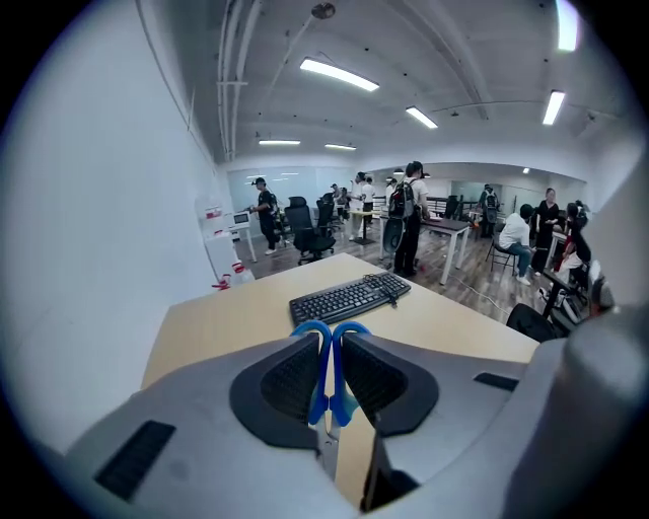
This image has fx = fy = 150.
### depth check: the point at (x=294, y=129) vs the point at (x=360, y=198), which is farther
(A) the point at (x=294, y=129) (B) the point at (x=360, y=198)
(A)

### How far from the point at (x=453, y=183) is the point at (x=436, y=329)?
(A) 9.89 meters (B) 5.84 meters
(B)

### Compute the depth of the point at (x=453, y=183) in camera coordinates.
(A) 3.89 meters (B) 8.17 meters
(A)

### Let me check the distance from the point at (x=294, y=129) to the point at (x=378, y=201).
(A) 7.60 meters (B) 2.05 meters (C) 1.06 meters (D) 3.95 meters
(D)

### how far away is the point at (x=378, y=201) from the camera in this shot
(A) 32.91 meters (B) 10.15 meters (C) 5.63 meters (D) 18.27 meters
(C)

